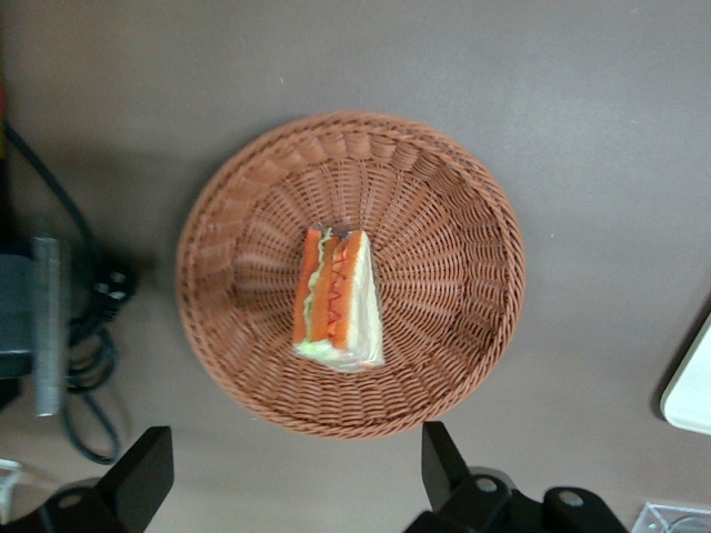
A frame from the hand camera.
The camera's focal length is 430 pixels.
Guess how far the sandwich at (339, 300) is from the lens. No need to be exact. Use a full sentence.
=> Relative to the camera, the sandwich at (339, 300) sits at a depth of 12 inches.
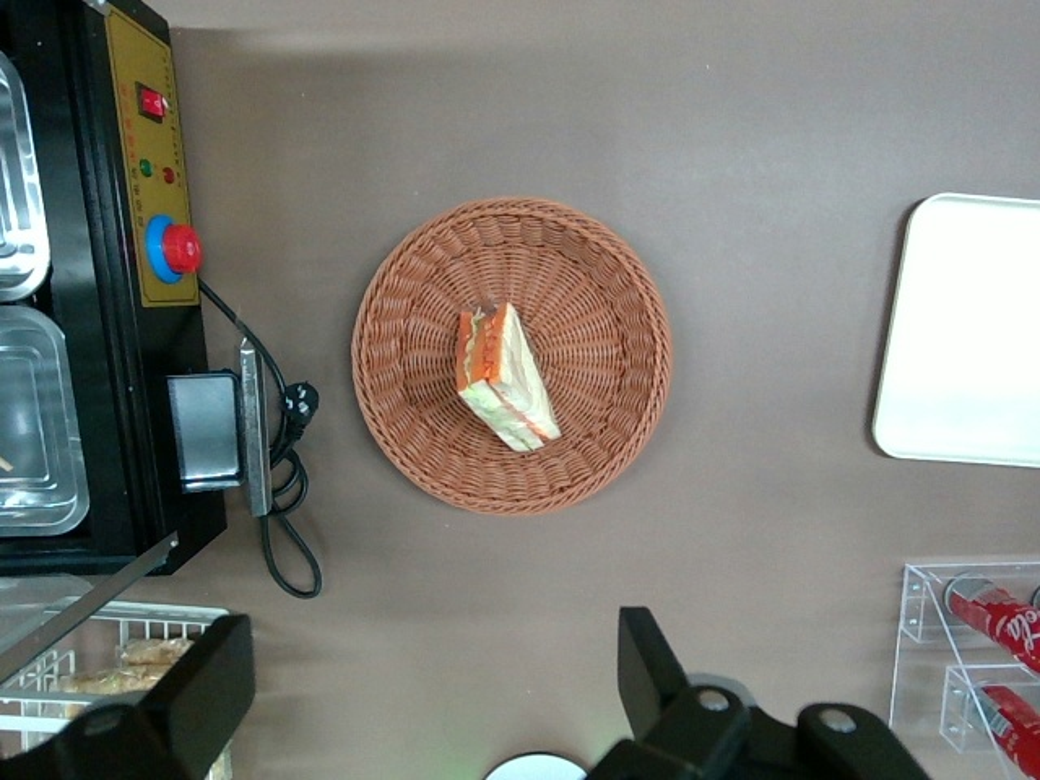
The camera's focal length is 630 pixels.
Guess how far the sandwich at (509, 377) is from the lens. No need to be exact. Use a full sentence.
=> Relative to the camera, the sandwich at (509, 377) sits at a depth of 20 inches.
